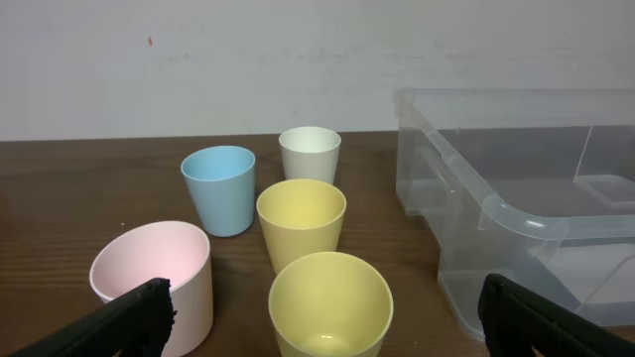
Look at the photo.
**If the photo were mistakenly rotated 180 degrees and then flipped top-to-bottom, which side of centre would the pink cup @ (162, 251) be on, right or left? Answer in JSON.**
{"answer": "right"}

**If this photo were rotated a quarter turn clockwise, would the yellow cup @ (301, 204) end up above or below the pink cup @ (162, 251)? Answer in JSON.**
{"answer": "below"}

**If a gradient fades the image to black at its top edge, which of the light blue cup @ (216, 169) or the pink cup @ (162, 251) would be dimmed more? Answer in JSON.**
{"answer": "the light blue cup"}

